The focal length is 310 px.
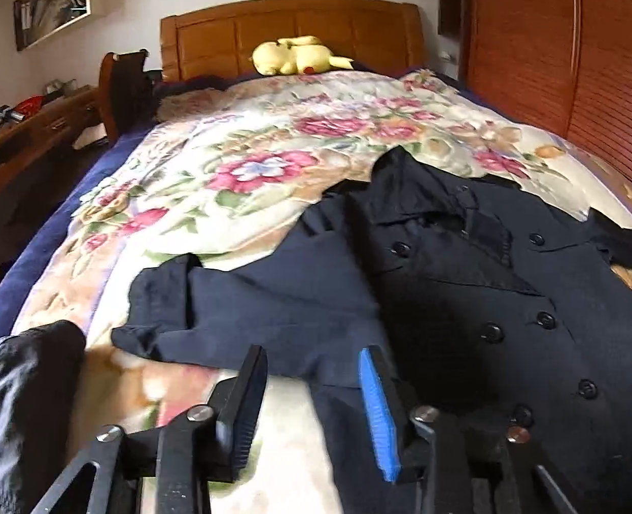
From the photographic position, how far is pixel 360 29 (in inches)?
51.00

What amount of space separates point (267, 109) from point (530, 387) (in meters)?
1.02

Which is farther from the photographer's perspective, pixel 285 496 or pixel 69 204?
pixel 69 204

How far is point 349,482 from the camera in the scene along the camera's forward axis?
0.15 meters

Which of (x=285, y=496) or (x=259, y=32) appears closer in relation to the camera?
(x=285, y=496)

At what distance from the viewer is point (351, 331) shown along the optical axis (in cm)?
22.3

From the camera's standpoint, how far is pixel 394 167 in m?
0.47

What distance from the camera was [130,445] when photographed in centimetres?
5.9

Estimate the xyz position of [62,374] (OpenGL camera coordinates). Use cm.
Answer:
(-22.6, -9.9, -19.6)

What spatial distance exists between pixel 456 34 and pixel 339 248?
5.816 ft

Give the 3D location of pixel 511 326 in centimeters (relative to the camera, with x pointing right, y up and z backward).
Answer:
(18.4, -6.2, -24.8)

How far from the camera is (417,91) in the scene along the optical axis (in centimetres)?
112.2

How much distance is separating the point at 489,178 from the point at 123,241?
1.895ft

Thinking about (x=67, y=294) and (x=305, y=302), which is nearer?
(x=305, y=302)

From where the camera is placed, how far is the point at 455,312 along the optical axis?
273 mm

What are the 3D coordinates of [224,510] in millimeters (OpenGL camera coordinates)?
(-60, -165, -150)

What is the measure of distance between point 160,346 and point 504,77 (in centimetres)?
147.4

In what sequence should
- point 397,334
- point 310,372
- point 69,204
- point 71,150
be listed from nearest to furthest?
point 310,372 < point 397,334 < point 69,204 < point 71,150

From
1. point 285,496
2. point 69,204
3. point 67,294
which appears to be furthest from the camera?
point 69,204

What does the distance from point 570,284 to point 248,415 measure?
1.287 feet

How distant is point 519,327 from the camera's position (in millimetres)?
246

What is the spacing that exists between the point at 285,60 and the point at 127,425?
4.654ft

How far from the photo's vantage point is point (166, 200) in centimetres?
49.0
